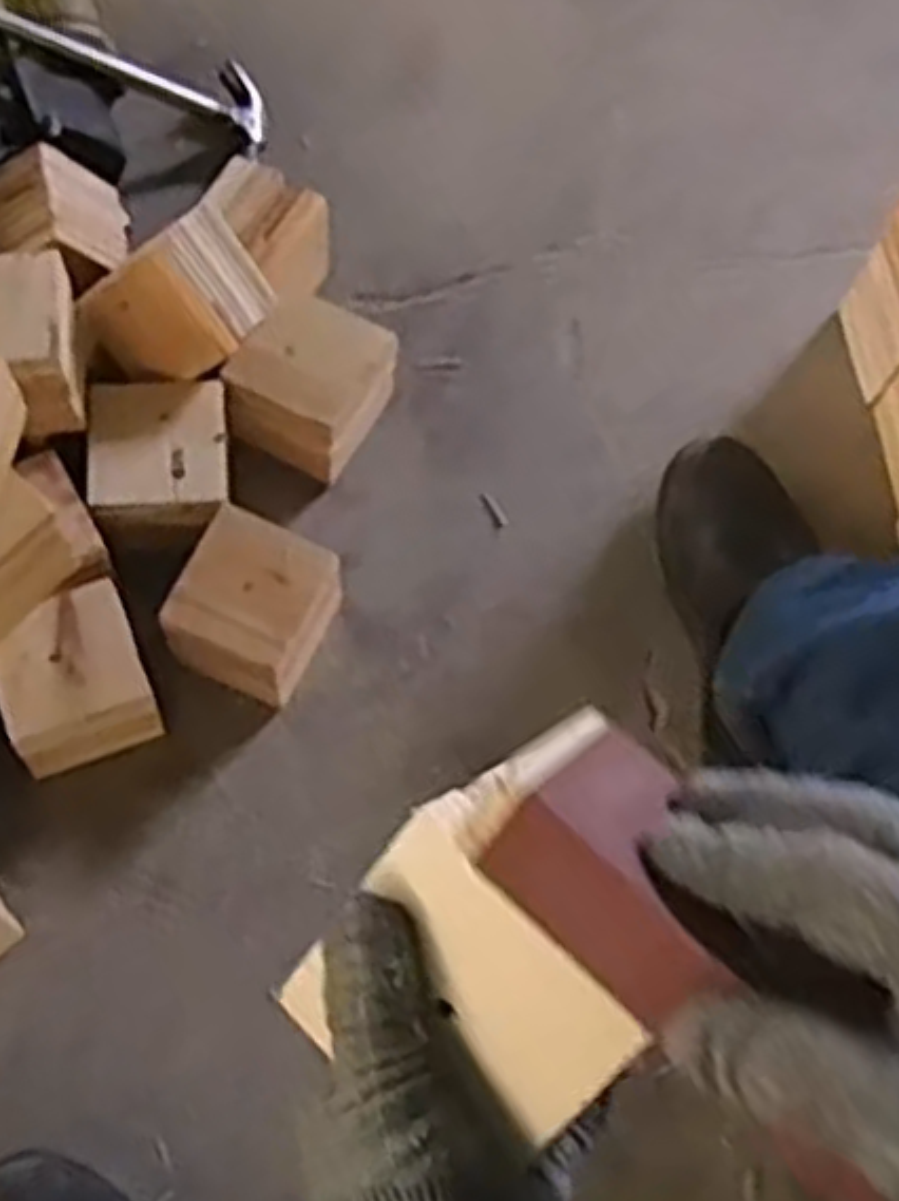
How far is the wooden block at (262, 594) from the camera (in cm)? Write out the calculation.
Opposite edges: (289, 530), (214, 681)
Actual size ~ 11.7 cm
Size in pixels = sqrt((289 - 214)**2 + (681 - 530)**2) = 169 px
Focal length ~ 1350 px
Depth = focal length * actual size / size in pixels = 1350 * 11.7 / 169 = 93.5 cm
